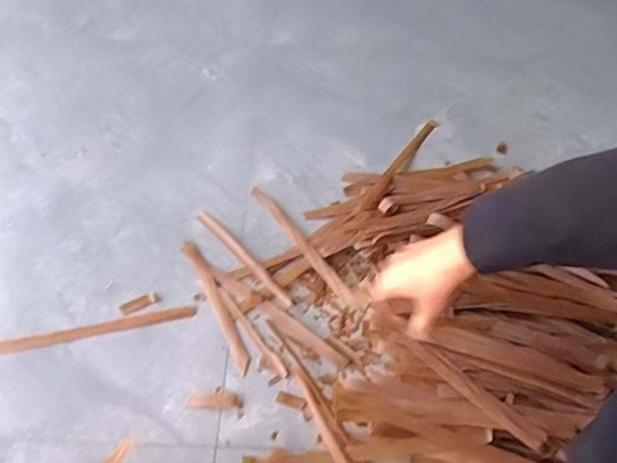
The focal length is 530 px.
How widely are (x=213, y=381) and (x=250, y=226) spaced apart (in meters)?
0.247

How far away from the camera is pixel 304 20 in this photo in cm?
113.4

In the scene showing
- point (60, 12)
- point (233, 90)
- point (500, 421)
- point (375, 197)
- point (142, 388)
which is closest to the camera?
point (500, 421)

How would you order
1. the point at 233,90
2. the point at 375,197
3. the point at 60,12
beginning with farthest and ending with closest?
the point at 60,12
the point at 233,90
the point at 375,197

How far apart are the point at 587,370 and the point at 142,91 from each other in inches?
33.34

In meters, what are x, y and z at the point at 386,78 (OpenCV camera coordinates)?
(0.150, -0.293, 1.023)

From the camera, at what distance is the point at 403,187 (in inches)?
33.55

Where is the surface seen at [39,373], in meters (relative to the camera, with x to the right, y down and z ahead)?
(-0.352, 0.187, 0.697)

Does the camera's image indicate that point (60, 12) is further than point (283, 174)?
Yes

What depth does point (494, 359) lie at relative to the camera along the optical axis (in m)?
0.647

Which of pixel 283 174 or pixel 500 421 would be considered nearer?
pixel 500 421

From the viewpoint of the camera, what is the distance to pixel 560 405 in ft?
2.018

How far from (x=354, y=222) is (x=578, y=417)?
1.245 feet

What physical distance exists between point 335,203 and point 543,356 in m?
0.378

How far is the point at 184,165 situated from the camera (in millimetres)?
896

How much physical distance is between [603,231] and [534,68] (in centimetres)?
80.5

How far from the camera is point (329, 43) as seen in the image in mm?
1086

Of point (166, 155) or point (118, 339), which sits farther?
point (166, 155)

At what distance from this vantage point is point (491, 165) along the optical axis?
0.912 meters

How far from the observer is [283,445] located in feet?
2.147

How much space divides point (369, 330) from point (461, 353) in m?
0.116

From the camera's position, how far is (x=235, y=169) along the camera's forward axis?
894 mm

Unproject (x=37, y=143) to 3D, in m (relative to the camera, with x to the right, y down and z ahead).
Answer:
(-0.466, -0.152, 0.916)
